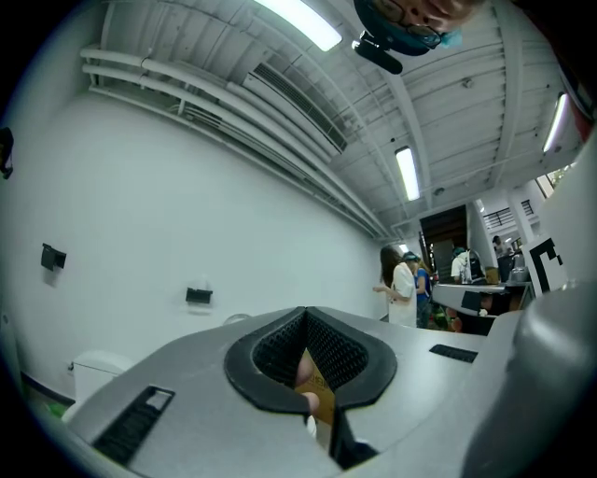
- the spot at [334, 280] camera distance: 2.04 m.
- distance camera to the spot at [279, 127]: 1.19 m.
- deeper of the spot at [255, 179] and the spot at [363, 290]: The spot at [363, 290].
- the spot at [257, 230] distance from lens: 1.37 m.
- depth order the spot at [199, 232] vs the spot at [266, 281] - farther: The spot at [266, 281].
